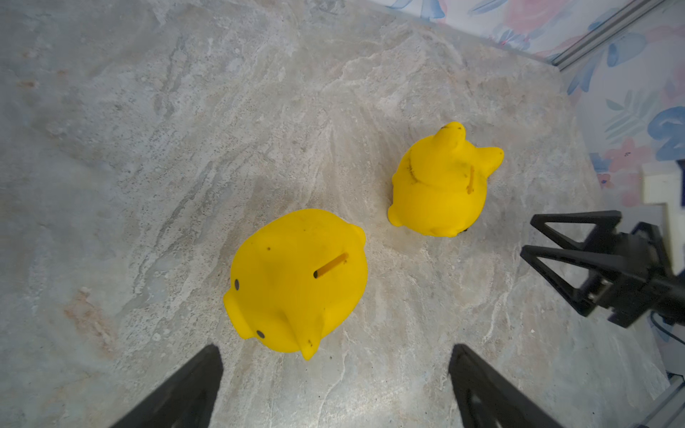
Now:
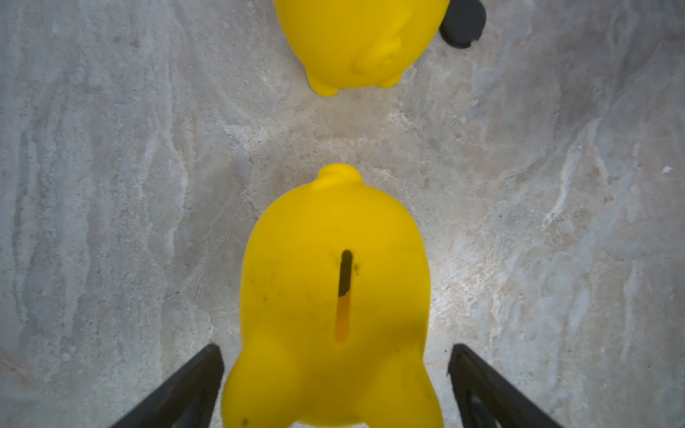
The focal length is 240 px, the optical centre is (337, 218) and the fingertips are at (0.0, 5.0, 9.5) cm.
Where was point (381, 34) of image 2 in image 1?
[454, 227]
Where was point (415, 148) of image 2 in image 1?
[429, 272]
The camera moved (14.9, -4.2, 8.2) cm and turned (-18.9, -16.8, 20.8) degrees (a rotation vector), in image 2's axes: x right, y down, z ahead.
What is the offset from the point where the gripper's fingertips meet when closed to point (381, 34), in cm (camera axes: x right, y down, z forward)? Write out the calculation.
In image 1: (454, 227)
Lens distortion: small
Corrected for the turn = (454, 227) rotated by (18.9, 16.8, -20.8) degrees = (551, 66)
Disparity in x = 551 − 381 = 170 px
Pixels from centre = 551 − 337 = 214 px
Depth = (focal length × move right − pixels from centre × move ahead) / disparity = (240 × 14.9 − 214 × 8.2) / 170 = (3576 − 1754.8) / 170 = 1821.2 / 170 = 10.7 cm
Right of the camera ≈ 2.0 cm
Down from the camera ≈ -7.7 cm
From the fingertips = (right, down, depth) − fingertips = (2.0, -7.7, 10.7) − (0.0, 5.0, 9.5) = (2.0, -12.7, 1.2) cm
Would the fingertips close on that exact spot? no
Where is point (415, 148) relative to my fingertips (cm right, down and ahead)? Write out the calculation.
In image 1: (429, 272)
Lens distortion: small
Corrected for the turn = (429, 272) rotated by (18.9, 16.8, -20.8) degrees = (524, 138)
Disparity in x = 524 − 415 = 109 px
Pixels from centre = 524 − 337 = 187 px
Depth = (focal length × move right − pixels from centre × move ahead) / disparity = (240 × 14.9 − 187 × 8.2) / 109 = (3576 − 1533.4) / 109 = 2042.6 / 109 = 18.7 cm
Right of the camera ≈ 6.1 cm
Down from the camera ≈ -5.1 cm
From the fingertips = (right, down, depth) − fingertips = (6.1, -5.1, 18.7) − (0.0, 5.0, 9.5) = (6.1, -10.1, 9.2) cm
Would the fingertips close on that exact spot? no
